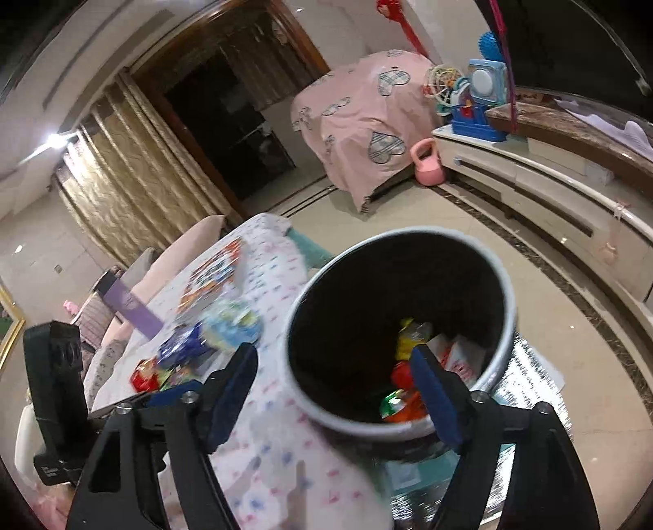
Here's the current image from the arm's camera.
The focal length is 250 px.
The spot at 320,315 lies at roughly 0.27 metres from the camera.
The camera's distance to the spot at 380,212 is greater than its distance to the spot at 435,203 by 0.19 metres.
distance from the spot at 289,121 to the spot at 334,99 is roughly 1.93 metres
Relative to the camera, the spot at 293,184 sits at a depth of 2.70 metres.
